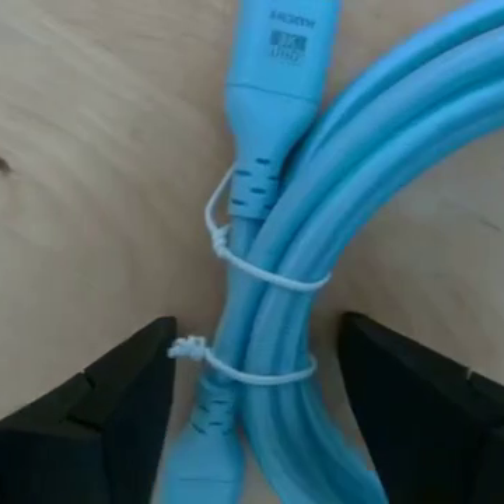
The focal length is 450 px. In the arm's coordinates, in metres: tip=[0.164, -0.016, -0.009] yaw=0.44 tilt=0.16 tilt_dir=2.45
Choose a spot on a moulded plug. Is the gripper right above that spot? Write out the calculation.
Moulded plug: at (272, 56)
Spot straight below the gripper: (255, 332)
Error right in the image ≈ 0.002 m
Error up in the image ≈ 0.060 m
Image right, in the arm's axes = (cos(yaw), sin(yaw)) = (cos(0.44), sin(0.44)) = (0.905, 0.426)
Image up, in the arm's axes = (-sin(yaw), cos(yaw)) = (-0.426, 0.905)
Move = error right × image right + error up × image up = 0.002 × (0.905, 0.426) + 0.060 × (-0.426, 0.905) = (-0.024, 0.055) m
Target = tip + move = (0.164, -0.016) + (-0.024, 0.055) = (0.140, 0.039) m
Distance to move = √((-0.024)² + 0.055²) = 0.060 m
Lined up (within 0.02 m)? 0.060 ≥ 0.02, so no
